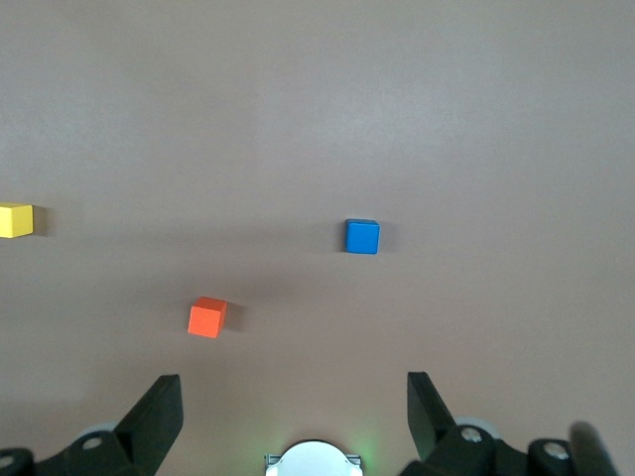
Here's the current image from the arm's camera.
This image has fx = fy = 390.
The width of the orange-red cube located at (208, 311) is 6 cm.
A gripper closing on the blue block located at (362, 232) needs an opening of about 5 cm.
The straight-line distance between the blue block located at (362, 232) and the yellow block located at (16, 215) is 56 cm.
